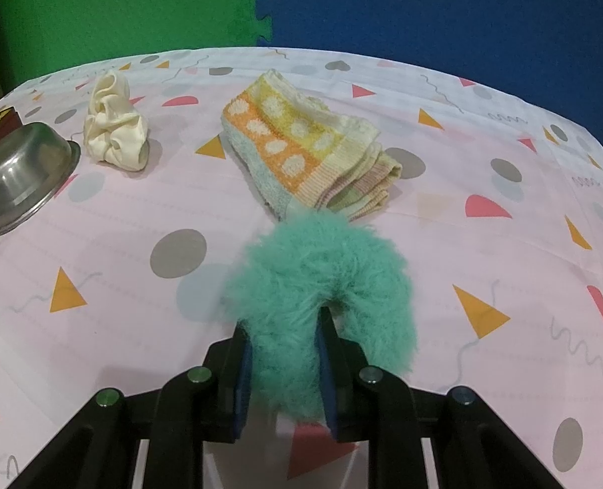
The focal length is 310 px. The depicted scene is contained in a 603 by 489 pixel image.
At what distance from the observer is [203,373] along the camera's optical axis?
7.5 cm

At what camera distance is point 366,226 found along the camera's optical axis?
0.164 meters

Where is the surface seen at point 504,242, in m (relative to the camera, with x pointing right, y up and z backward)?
(0.127, 0.000, -0.161)

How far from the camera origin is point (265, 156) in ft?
0.550

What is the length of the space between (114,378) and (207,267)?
72mm

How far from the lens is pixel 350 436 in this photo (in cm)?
6.6

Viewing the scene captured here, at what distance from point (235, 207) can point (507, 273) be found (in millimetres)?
164

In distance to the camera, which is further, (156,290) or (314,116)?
(314,116)

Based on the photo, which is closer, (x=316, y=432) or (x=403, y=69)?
(x=316, y=432)

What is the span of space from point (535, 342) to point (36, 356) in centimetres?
25.9

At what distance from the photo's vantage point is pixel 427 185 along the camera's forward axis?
7.42 inches

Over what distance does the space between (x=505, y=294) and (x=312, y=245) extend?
0.114 m

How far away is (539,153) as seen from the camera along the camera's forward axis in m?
0.238

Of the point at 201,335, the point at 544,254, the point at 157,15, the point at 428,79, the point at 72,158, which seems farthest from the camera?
the point at 157,15

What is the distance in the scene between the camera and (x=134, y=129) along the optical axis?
0.181 m

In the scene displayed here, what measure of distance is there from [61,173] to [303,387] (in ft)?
0.796

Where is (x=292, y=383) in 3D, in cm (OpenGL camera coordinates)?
(-0.3, -4.7, -9.6)

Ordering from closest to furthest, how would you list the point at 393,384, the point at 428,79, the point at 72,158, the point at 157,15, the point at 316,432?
the point at 393,384
the point at 316,432
the point at 72,158
the point at 428,79
the point at 157,15

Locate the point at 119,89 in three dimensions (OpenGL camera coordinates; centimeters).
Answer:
(-13.6, 11.7, -17.9)

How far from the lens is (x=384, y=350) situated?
101 mm

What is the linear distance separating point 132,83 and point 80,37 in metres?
0.313

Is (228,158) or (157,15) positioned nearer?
(228,158)

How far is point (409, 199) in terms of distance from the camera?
17.9 cm
